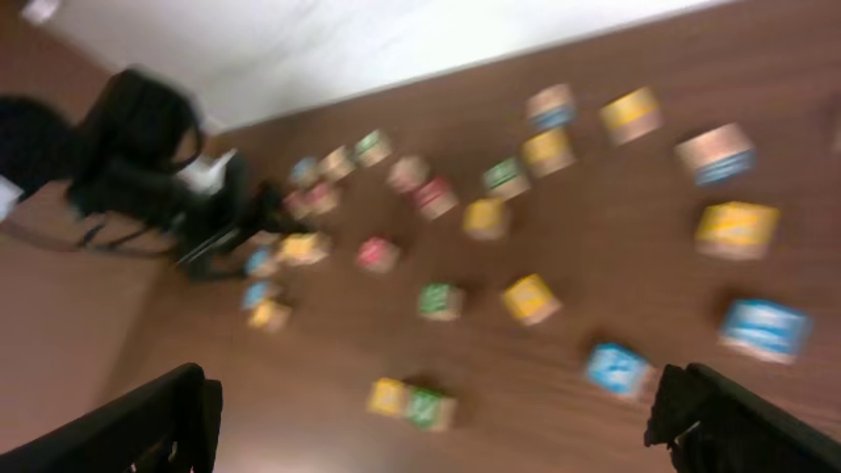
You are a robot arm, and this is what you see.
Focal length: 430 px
(1) Is it false that the blue cube @ x=618, y=367 sits left of the photo's centre?
Solution: Yes.
(2) If a spotlight crossed the photo starting at the right edge, would it light the blue cube @ x=618, y=367 after or before lighting the centre?
Solution: Before.
